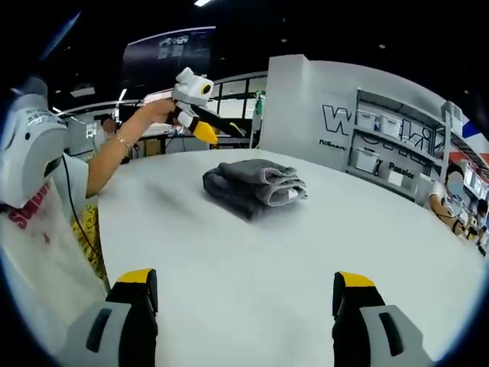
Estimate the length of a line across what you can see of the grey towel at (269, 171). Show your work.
Real size ≈ 16.9 cm
Edge pixels: (221, 171), (296, 171)
Apparent size = 296 - 221 = 75 px
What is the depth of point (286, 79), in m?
2.286
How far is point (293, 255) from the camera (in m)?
0.206
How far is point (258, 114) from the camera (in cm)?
251.4
